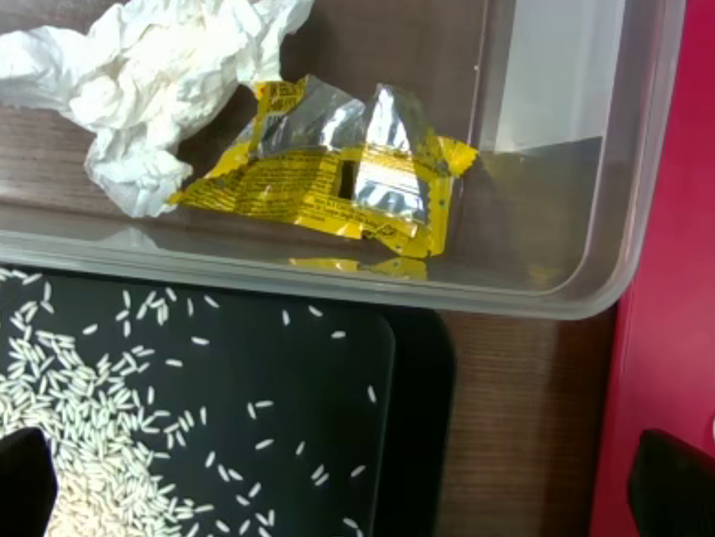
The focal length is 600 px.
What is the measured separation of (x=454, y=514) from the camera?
0.255 meters

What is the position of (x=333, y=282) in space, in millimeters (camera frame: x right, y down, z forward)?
(-6, 3, 139)

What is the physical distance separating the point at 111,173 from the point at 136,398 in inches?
3.31

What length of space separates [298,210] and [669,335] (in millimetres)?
180

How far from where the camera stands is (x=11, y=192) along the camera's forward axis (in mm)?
210

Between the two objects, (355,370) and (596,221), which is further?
(355,370)

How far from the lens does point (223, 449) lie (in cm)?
22.8

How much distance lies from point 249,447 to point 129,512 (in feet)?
0.160

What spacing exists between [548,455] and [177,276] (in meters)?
0.196

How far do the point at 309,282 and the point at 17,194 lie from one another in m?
0.136

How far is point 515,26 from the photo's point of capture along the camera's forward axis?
0.735 feet

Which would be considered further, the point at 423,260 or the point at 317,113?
the point at 423,260

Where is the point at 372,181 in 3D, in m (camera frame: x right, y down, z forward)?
(0.004, -0.027, 0.182)

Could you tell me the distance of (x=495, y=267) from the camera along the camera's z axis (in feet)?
0.754

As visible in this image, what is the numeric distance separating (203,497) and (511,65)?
0.660ft

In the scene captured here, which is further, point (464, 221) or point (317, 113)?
point (464, 221)

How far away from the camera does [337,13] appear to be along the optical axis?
0.230 metres

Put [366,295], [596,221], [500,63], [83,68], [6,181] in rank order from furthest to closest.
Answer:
[500,63], [6,181], [83,68], [596,221], [366,295]

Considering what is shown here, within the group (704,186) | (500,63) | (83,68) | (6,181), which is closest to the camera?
(83,68)

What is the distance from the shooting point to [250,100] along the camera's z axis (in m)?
0.214

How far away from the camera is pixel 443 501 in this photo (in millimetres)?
253

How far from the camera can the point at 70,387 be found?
0.706 feet

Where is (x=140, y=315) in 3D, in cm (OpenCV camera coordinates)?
(-8.0, 1.7, 22.0)
